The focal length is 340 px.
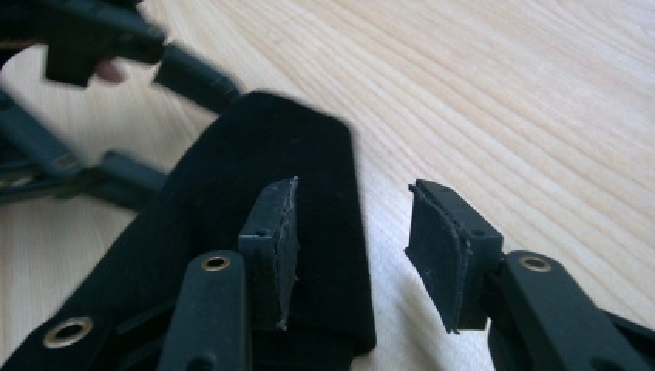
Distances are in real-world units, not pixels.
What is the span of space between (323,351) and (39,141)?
10.5cm

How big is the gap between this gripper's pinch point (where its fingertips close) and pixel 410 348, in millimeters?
54

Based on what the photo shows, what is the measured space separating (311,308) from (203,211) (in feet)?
0.13

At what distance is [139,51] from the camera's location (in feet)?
0.49

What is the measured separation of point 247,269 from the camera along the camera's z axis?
0.07 metres

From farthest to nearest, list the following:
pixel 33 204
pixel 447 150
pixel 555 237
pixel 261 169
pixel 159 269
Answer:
pixel 33 204
pixel 447 150
pixel 555 237
pixel 261 169
pixel 159 269

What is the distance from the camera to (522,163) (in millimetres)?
151

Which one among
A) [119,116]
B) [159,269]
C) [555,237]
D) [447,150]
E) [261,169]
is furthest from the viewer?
[119,116]

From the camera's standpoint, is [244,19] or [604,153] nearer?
[604,153]

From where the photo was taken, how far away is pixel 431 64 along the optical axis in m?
0.20

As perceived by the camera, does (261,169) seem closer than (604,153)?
Yes

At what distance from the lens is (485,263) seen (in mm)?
71

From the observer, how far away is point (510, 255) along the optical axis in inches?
2.70

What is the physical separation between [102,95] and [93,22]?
121 mm

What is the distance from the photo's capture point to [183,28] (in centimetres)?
27.7

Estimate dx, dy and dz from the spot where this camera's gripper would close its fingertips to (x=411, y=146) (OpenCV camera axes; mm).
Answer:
(33, -26, 55)

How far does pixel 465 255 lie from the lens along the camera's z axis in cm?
7.2

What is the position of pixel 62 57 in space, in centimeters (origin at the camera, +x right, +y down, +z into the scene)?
(-11.3, -5.5, 14.3)

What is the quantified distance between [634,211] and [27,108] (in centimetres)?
21.9

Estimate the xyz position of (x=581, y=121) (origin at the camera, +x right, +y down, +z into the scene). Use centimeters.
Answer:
(12.2, -3.1, 16.0)

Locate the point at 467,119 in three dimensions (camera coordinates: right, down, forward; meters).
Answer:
(0.072, -0.033, 0.171)

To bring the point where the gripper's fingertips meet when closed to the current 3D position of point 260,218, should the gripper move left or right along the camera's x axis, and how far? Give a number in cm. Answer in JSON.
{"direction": "left", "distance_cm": 2.3}

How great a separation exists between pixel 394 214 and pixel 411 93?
3.10 inches

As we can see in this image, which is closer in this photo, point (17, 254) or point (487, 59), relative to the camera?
point (17, 254)

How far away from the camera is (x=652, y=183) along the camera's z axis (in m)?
0.14

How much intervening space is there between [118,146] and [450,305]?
0.20m

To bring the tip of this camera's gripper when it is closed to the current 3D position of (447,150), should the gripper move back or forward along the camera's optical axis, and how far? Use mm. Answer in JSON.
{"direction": "forward", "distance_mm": 50}
